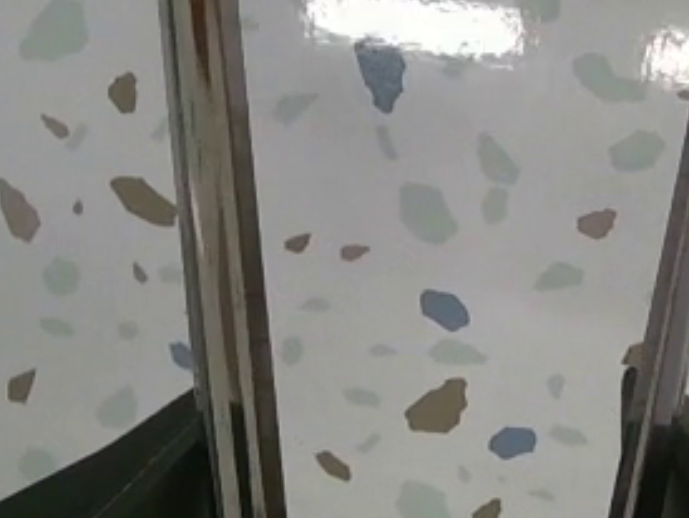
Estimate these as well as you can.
**Question:** Which of the two, the surface at (471,89) or the surface at (330,330), is further from the camera?
**Answer:** The surface at (330,330)

**Question:** Find the distance between the surface at (348,398) and the camera. A rough figure will do. Don't use digits.
**Answer:** Three hundred thirteen millimetres

**Question:** What's the camera's distance to the surface at (479,428)? A rough figure will do. Don't use digits.
**Answer:** Three hundred four millimetres

**Question:** Give the 3D distance separating the surface at (584,74) and the surface at (348,398). A rough figure will do. Don't use digits.
**Answer:** One hundred thirty millimetres

**Question:** Give me the depth of the surface at (403,277). A rough figure will do. Don't use digits.
**Answer:** Two hundred eighty-four millimetres

